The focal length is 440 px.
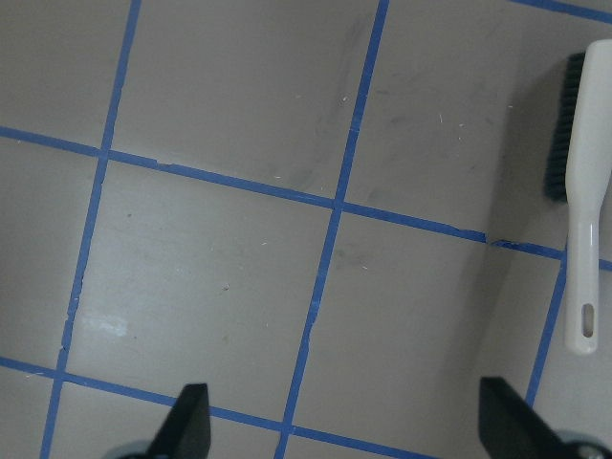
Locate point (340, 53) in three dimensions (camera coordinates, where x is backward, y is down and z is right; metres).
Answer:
(-0.441, -0.177, 0.033)

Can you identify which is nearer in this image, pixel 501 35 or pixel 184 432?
pixel 184 432

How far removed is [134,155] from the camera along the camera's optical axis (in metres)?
0.452

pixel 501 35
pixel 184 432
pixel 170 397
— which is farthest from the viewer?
pixel 170 397

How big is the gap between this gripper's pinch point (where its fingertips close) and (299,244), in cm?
29.6

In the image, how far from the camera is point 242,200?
452 millimetres

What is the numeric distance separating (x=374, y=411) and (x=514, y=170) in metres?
0.284

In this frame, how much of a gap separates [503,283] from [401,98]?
0.699 feet

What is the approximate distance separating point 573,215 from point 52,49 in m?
0.526

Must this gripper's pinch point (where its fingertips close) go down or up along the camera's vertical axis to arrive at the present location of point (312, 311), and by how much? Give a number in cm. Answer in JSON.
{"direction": "down", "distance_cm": 2.5}

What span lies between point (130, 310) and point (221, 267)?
10.6cm

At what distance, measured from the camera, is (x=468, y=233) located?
1.470ft

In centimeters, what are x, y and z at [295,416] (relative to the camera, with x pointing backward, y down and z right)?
(-46.2, 19.3, -1.2)

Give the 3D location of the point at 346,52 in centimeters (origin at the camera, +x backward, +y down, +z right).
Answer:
(-44.1, -17.8, 3.9)

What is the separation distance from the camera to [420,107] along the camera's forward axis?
0.442m

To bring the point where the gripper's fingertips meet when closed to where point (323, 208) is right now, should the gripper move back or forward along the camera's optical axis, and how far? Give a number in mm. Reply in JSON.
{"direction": "forward", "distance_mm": 290}

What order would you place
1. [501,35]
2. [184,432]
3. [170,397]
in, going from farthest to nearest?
[170,397]
[501,35]
[184,432]

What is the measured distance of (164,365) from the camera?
1.519 ft

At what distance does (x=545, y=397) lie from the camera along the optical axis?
1.493 ft

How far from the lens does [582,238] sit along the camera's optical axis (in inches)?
15.05

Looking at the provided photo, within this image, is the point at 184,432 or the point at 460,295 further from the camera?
the point at 460,295

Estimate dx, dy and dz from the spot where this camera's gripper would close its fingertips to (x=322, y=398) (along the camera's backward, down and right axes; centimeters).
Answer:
(-30.0, 11.6, 0.4)

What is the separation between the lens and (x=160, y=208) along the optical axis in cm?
45.4

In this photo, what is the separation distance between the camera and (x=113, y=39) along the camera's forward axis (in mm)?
446

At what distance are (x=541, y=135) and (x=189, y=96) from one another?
0.354 metres

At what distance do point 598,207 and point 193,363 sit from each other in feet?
1.356
